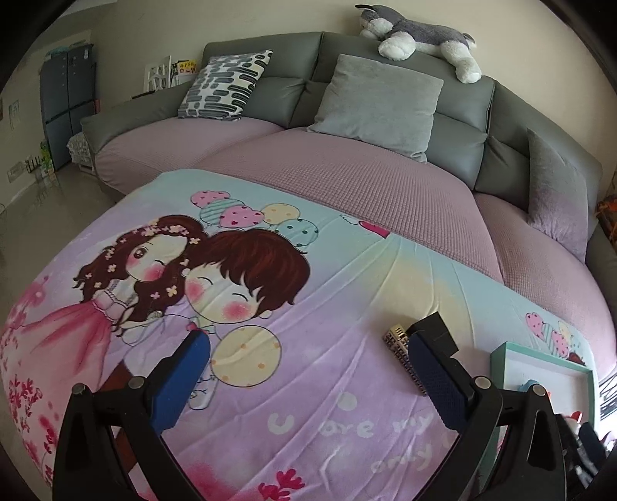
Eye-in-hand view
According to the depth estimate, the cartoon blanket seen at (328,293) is 258 millimetres from the camera.
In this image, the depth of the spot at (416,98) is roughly 584 millimetres.
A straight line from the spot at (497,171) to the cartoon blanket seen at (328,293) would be 878 millimetres long.
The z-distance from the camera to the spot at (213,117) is 794 millimetres.
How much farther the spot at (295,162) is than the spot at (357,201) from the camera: 89 millimetres.
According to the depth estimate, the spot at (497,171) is 628 millimetres from the camera.
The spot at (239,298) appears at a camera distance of 240 millimetres.
